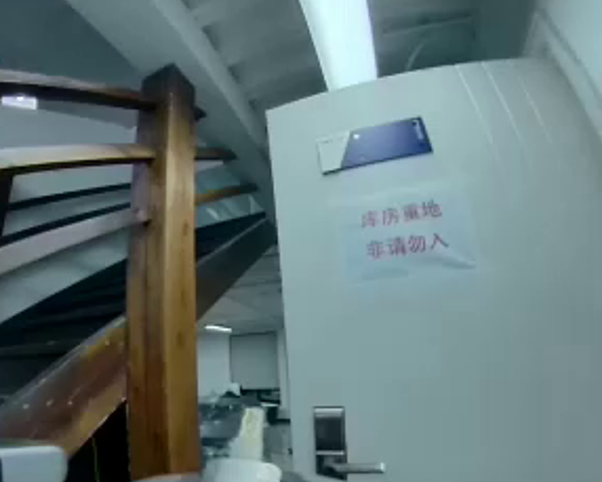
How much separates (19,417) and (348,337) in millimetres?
721

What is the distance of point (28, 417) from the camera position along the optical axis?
421mm

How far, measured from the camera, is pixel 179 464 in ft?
2.081

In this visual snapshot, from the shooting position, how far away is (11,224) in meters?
1.474

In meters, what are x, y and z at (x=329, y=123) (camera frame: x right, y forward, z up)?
(0.082, 0.895, 0.326)

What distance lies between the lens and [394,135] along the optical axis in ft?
2.716

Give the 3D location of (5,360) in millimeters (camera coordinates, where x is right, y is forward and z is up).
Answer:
(-989, 735, -361)

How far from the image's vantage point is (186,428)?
2.297 feet

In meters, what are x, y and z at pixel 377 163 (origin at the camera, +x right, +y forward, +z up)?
(0.192, 0.815, 0.196)

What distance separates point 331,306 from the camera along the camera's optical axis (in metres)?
0.725

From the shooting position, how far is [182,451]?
25.86 inches

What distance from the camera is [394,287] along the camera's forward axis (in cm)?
70.4

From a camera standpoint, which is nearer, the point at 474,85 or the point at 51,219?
the point at 474,85

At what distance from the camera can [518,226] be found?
0.676m

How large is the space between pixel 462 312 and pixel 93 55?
188.0cm

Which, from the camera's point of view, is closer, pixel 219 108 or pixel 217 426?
pixel 217 426

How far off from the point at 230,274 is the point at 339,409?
3.274ft

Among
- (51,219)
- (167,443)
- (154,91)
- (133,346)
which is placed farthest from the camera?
(51,219)

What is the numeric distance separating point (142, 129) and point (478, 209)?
3.333 ft

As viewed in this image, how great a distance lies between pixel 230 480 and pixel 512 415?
27.93 inches

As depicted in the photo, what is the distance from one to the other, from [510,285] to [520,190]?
0.736 feet

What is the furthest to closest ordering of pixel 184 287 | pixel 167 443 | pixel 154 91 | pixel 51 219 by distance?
pixel 51 219, pixel 154 91, pixel 184 287, pixel 167 443

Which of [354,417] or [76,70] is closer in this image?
[354,417]
